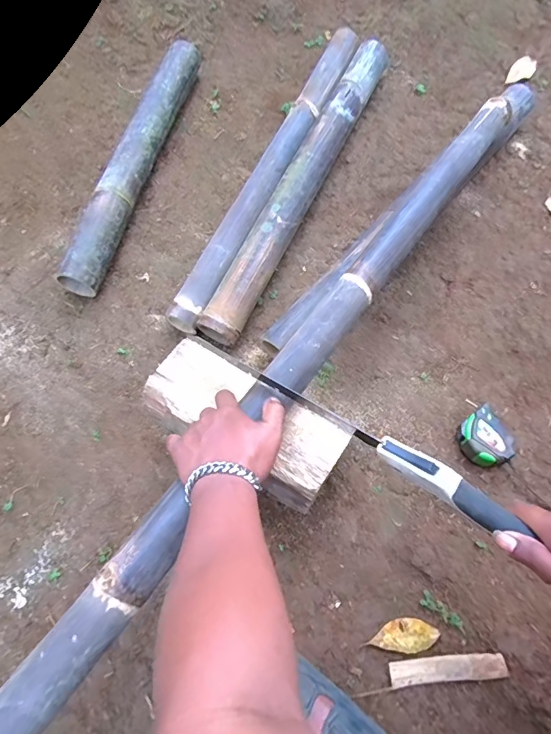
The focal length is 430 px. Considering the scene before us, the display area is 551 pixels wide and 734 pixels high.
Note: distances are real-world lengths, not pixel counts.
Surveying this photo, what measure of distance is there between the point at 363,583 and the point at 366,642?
0.07 m

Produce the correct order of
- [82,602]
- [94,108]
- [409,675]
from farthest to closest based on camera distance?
[94,108]
[409,675]
[82,602]

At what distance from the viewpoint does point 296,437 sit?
535 mm

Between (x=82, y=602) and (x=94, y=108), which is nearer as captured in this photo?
(x=82, y=602)

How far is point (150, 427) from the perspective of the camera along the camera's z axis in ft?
2.26

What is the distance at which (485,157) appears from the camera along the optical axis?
0.79 meters

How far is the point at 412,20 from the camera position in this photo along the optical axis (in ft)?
3.17

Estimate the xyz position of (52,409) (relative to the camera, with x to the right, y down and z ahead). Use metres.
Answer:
(-0.369, 0.070, 0.711)

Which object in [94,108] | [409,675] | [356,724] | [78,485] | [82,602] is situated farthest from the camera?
[94,108]

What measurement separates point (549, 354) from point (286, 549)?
0.52 m

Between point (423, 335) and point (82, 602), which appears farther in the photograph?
point (423, 335)

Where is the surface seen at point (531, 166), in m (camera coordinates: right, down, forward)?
(0.496, -0.390, 0.835)

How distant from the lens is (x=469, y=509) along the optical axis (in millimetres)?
397

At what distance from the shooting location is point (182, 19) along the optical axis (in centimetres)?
100.3

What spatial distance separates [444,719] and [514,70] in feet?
3.78

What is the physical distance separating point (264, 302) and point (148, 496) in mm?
370

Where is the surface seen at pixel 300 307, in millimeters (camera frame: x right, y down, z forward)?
(39, -92, 667)

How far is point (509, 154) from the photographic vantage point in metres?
0.85

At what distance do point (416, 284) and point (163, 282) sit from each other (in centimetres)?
45.3

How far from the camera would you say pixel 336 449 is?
524mm

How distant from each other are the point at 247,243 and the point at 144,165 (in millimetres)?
278

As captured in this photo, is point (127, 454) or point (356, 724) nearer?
point (356, 724)

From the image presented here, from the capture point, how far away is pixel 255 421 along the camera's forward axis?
45.4cm
